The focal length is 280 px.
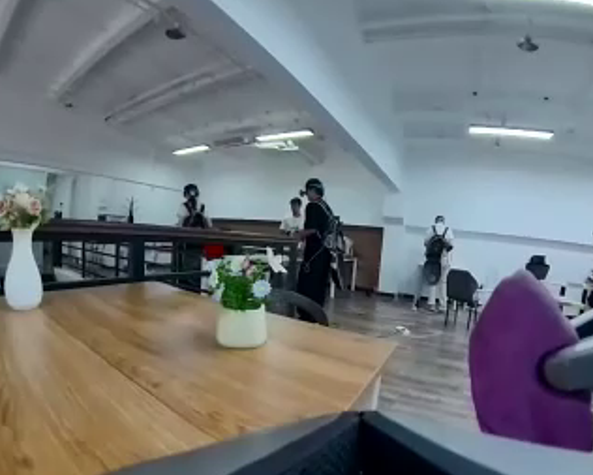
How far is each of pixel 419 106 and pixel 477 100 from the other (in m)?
0.918

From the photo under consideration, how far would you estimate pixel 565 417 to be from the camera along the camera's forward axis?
0.106 m

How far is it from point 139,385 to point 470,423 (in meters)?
1.790

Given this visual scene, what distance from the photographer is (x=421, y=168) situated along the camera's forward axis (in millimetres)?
4851

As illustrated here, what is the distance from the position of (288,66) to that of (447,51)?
2.379 meters

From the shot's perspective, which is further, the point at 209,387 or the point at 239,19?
the point at 239,19

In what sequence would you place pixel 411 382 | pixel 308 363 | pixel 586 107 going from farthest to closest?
1. pixel 586 107
2. pixel 411 382
3. pixel 308 363

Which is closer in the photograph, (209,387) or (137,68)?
(209,387)

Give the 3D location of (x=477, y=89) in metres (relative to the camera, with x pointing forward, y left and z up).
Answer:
(3.359, -2.494, 2.230)

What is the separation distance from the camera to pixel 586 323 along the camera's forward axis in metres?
0.142

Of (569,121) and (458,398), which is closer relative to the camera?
(458,398)

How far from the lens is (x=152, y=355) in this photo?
47.1 cm

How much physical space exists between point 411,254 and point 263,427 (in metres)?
5.047

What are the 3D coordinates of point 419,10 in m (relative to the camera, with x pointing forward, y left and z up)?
(2.384, -1.154, 2.415)

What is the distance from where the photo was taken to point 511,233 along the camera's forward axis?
402.0 centimetres

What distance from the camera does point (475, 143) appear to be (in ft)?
14.359

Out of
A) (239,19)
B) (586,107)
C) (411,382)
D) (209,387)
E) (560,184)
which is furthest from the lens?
(560,184)

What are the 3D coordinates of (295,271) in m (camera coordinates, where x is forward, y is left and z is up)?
(2.292, 0.011, -0.273)

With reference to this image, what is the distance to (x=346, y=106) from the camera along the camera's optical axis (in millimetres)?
2741

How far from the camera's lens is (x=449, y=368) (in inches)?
80.37

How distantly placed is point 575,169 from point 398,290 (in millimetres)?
3976

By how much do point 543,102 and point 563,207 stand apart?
188.9 centimetres

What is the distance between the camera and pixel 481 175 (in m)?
4.320
